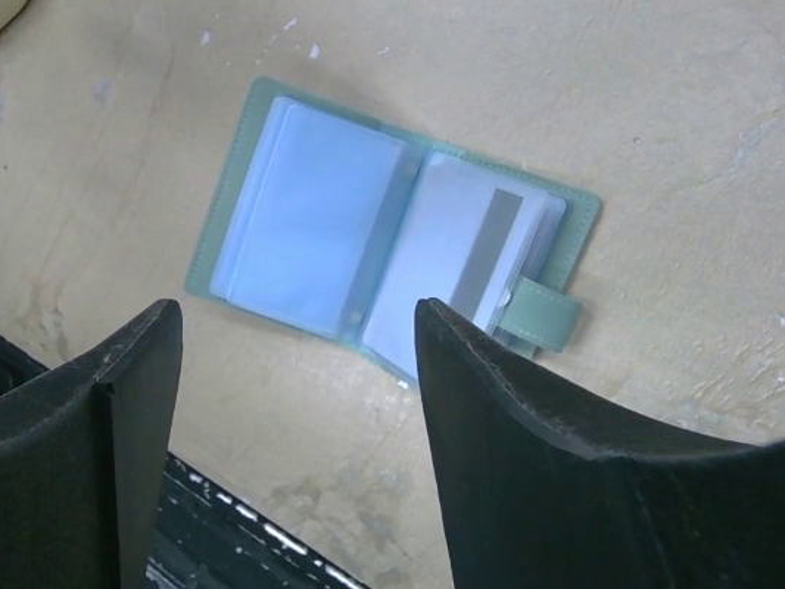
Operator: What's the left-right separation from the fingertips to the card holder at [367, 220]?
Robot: 3.0 centimetres to the right
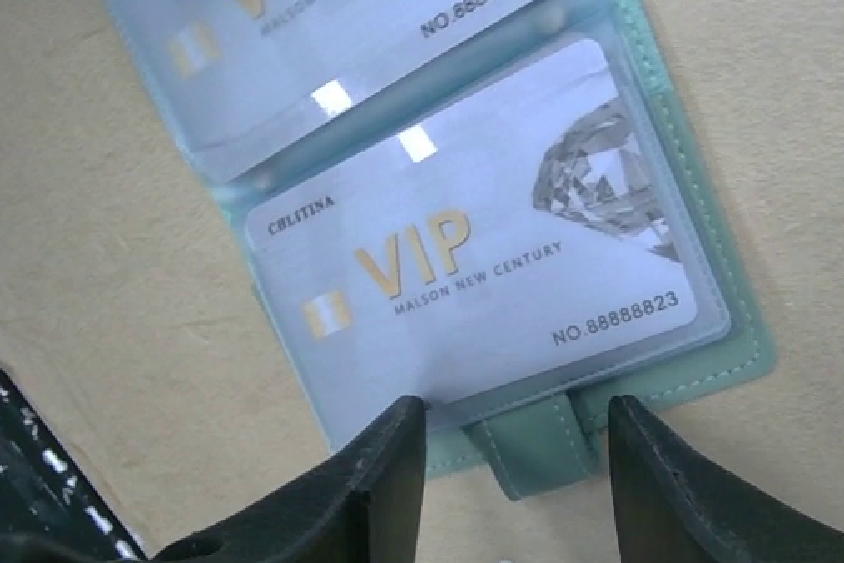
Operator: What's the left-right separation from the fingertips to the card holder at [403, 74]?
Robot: 2.2 centimetres to the left
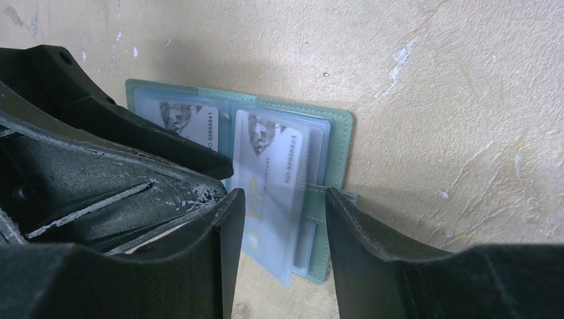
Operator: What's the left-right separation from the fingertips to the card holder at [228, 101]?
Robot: 3.4 centimetres to the left
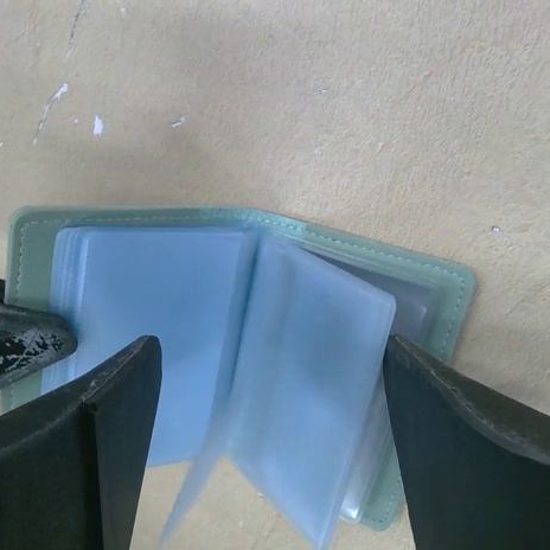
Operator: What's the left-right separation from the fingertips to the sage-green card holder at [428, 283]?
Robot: 5.2 centimetres to the right
